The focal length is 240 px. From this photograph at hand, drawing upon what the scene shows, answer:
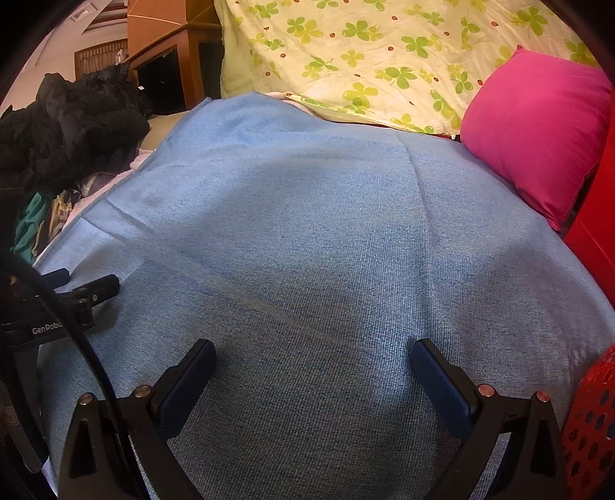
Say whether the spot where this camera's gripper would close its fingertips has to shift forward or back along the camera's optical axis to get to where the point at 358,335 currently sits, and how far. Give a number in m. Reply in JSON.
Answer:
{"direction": "back", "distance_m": 0.019}

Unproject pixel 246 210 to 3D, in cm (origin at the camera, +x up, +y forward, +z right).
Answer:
(5.4, 20.2, -5.8)

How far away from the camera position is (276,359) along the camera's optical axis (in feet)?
0.351

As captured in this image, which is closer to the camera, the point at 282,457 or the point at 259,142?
the point at 282,457

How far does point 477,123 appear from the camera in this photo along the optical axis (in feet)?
0.973

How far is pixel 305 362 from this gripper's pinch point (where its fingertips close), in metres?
0.025

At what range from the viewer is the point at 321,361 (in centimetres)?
10.4

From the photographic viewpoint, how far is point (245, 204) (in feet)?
0.688

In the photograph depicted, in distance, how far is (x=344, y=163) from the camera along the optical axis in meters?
0.258

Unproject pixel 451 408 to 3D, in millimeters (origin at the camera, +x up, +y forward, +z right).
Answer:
(-48, 62, 49)

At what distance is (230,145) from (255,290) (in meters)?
0.354

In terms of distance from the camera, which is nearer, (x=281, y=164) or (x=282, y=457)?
(x=282, y=457)

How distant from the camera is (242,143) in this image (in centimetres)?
37.1

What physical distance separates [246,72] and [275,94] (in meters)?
0.406

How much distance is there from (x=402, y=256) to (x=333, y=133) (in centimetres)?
36.6

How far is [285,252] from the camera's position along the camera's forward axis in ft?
0.513

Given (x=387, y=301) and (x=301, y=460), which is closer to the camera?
(x=301, y=460)

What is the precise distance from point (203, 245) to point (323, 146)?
0.243 meters

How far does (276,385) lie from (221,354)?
0.109ft

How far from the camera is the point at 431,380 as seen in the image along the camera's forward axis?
0.260ft

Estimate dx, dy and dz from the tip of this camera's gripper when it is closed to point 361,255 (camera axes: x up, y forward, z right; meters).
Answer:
(0.047, 0.016, 0.030)

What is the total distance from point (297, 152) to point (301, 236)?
7.75 inches

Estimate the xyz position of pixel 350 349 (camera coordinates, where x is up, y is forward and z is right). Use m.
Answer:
(-0.037, 0.106, 0.018)

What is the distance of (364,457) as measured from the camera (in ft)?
0.239

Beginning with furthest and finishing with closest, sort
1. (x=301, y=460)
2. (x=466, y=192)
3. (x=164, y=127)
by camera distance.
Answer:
1. (x=164, y=127)
2. (x=466, y=192)
3. (x=301, y=460)

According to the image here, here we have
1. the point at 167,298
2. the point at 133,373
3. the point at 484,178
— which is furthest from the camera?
the point at 484,178

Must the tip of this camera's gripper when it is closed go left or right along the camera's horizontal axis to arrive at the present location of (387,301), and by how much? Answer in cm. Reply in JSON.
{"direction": "right", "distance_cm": 3.9}
